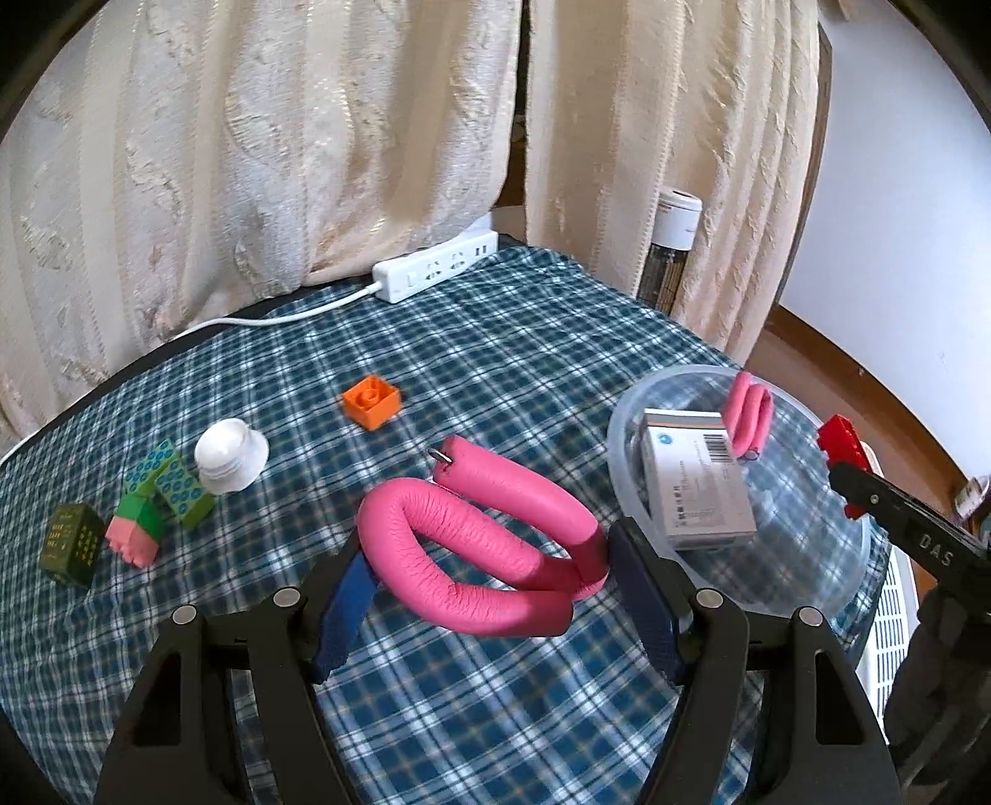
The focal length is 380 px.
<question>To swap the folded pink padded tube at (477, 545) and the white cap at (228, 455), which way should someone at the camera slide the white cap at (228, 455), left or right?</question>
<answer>right</answer>
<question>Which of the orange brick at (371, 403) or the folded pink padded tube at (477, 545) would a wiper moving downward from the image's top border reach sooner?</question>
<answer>the orange brick</answer>
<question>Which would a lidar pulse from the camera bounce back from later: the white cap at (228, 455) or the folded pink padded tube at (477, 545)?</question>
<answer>the white cap</answer>
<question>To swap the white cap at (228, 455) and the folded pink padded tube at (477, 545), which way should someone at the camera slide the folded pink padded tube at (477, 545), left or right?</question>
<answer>left</answer>
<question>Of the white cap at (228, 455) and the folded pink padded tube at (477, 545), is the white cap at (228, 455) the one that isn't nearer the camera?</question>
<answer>yes</answer>
